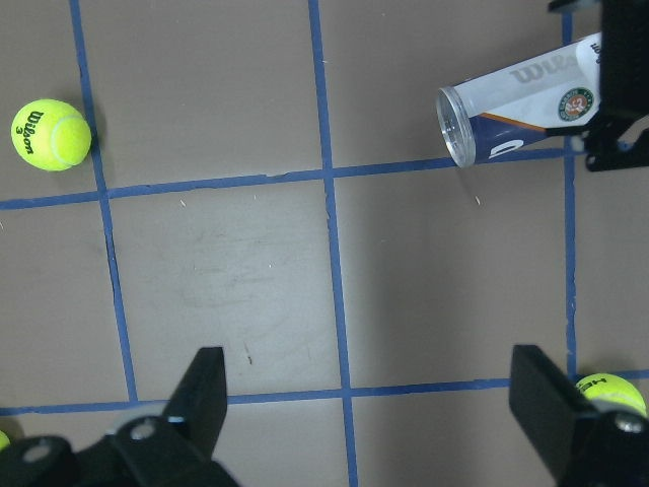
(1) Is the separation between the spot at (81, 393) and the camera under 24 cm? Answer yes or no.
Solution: No.
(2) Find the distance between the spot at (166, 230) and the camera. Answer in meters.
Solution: 0.507 m.
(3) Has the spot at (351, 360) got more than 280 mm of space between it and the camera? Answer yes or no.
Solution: Yes.
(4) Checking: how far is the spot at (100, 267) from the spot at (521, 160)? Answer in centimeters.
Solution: 46.0 cm.
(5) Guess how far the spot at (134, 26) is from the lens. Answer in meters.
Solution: 0.487 m.
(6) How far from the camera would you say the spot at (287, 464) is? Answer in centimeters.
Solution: 52.7 cm.
